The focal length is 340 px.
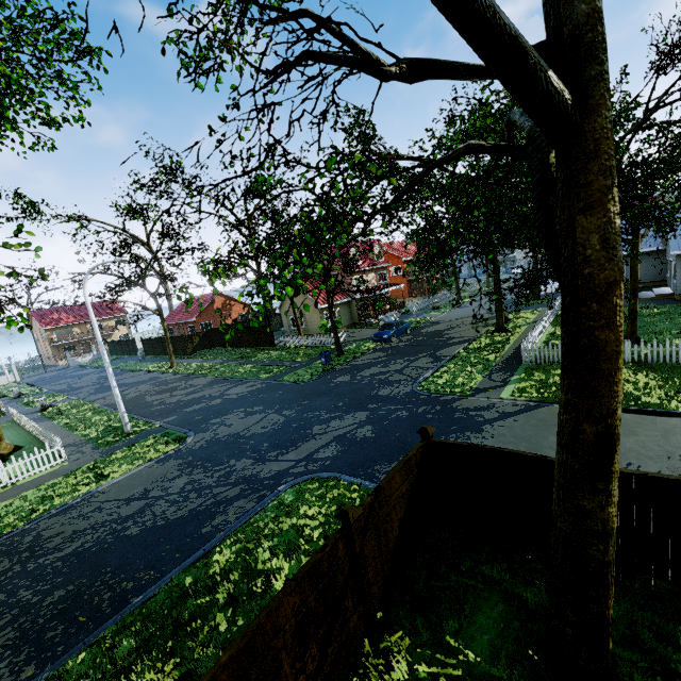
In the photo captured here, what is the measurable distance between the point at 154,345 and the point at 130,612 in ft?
144

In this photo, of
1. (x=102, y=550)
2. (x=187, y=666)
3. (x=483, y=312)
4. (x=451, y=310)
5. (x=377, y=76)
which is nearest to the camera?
(x=377, y=76)

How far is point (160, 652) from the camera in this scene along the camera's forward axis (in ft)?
19.2

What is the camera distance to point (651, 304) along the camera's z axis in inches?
907

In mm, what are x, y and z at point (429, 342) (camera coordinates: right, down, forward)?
(6703, 120, 25688)

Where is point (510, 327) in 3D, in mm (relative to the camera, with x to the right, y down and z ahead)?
(12523, -981, 25125)

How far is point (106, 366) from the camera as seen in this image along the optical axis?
17.1 m

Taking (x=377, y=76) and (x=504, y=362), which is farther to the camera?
(x=504, y=362)

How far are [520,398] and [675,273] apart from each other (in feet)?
67.2

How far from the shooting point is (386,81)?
3916mm

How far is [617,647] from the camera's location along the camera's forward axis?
4695 millimetres

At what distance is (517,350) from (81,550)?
808 inches

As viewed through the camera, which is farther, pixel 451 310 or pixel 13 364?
pixel 13 364

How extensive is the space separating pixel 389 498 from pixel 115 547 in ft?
26.1

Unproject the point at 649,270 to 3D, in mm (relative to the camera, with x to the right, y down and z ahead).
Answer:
(27007, -6089, 29750)

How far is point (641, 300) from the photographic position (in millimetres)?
25281

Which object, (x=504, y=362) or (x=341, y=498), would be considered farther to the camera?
(x=504, y=362)

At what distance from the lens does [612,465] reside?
375 cm

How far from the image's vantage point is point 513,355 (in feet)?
61.0

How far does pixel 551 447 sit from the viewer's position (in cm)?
997

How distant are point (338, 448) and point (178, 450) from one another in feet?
24.1

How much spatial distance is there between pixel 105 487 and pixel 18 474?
16.8 ft

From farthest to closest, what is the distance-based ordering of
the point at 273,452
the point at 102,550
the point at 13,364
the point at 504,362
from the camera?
the point at 13,364 → the point at 504,362 → the point at 273,452 → the point at 102,550
